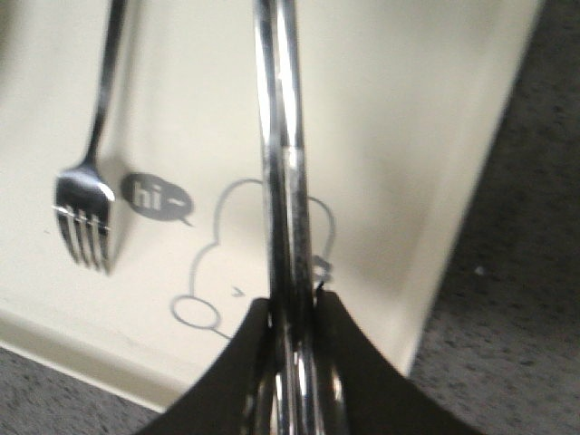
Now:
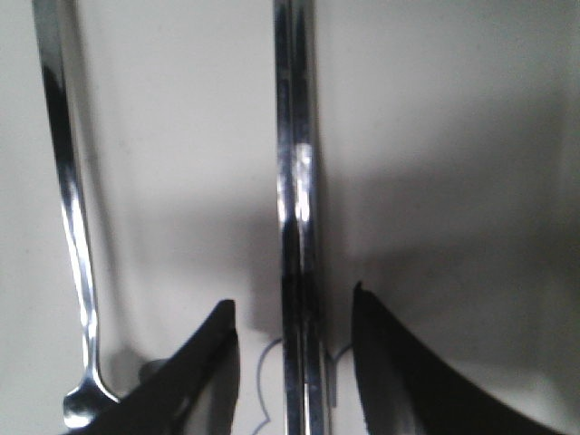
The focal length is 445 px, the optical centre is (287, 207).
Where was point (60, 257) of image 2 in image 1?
[86, 66]
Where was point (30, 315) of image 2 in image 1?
[42, 108]
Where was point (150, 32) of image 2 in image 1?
out of view
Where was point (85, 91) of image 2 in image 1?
out of view
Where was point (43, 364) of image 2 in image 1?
[39, 153]
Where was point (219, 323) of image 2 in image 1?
on the gripper
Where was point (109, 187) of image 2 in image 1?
[148, 19]
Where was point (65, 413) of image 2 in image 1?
[54, 188]
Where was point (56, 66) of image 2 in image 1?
out of view
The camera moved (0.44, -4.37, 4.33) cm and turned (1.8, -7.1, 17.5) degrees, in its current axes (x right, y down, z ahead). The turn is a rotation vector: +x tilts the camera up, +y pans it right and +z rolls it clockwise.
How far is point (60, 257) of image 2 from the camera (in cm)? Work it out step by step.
In image 1: (86, 66)
Lens distortion: small
Corrected for the turn = (86, 66) rotated by (-1.8, 7.1, -17.5) degrees = (121, 143)
Parallax in y = 143 - 257 = -114 px
Pixels from centre = 143 - 207 = -64 px
Depth = (focal length · move down - pixels from centre · move ahead) / parallax = (445 · (-4.37) - (-64) · 4.33) / (-114) = (-1944.65 - (-277.12)) / (-114) = -1667.53 / (-114) = 14.6 cm
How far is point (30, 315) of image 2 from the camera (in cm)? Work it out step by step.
In image 1: (42, 108)
Lens distortion: small
Corrected for the turn = (42, 108) rotated by (-1.8, 7.1, -17.5) degrees = (95, 193)
Parallax in y = 193 - 315 = -122 px
Pixels from centre = 193 - 207 = -14 px
Depth = (focal length · move down - pixels from centre · move ahead) / parallax = (445 · (-4.37) - (-14) · 4.33) / (-122) = (-1944.65 - (-60.62)) / (-122) = -1884.03 / (-122) = 15.4 cm
